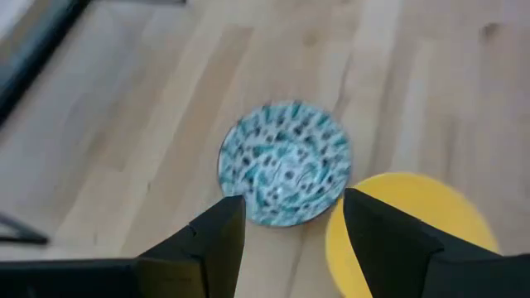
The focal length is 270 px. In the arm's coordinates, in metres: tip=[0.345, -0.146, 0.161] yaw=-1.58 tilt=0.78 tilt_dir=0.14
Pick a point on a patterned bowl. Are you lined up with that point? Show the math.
Patterned bowl: pixel (285, 162)
Where the gripper would land, going straight down: (302, 241)
Offset right in the picture: about -0.015 m
Offset up in the picture: about 0.081 m
Picture right, in the arm's axes = (cos(yaw), sin(yaw)) = (cos(-1.58), sin(-1.58)) = (-0.009, -1.000)
Picture up, in the arm's axes = (-sin(yaw), cos(yaw)) = (1.000, -0.009)
Move = offset right * picture right + offset up * picture up = -0.015 * (-0.009, -1.000) + 0.081 * (1.000, -0.009) = (0.081, 0.014) m
New position = tip + move = (0.345, -0.146) + (0.081, 0.014) = (0.426, -0.132) m
Length of the move = sqrt(0.081^2 + 0.014^2) = 0.082 m
Lined up (within 0.02 m)? 0.082 >= 0.02, so no
